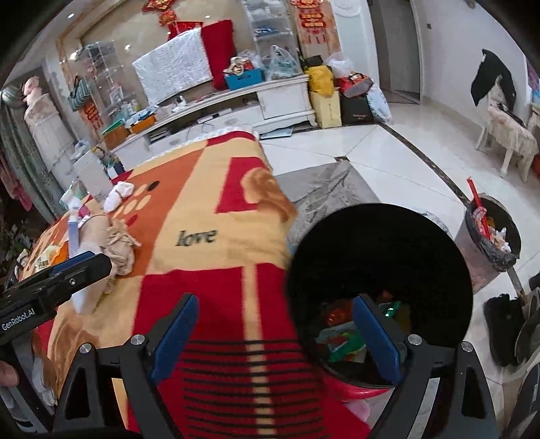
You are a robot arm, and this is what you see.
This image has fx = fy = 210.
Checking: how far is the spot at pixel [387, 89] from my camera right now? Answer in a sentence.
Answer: The spot at pixel [387, 89] has a depth from the camera of 238.6 centimeters.
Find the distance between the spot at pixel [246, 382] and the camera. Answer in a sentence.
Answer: The distance from the camera to the spot at pixel [246, 382] is 12.5 centimeters.
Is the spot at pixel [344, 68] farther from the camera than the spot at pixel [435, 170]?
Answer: Yes
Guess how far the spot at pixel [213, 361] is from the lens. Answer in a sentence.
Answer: From where the picture was taken, the spot at pixel [213, 361] is about 13.8 centimeters away.
